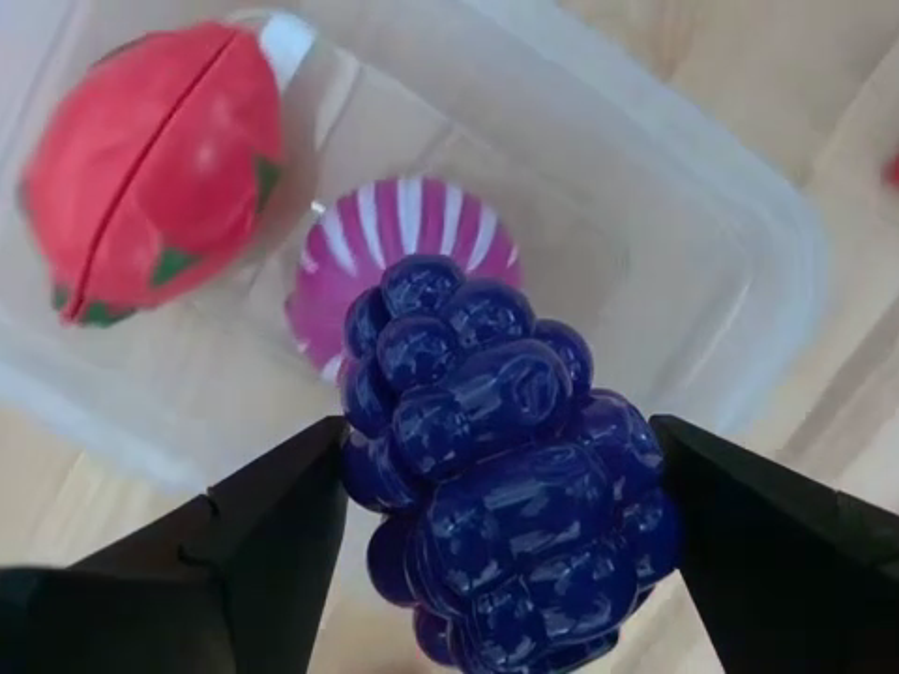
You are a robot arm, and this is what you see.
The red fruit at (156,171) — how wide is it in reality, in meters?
~0.056 m
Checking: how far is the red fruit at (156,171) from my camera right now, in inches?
~4.8 in
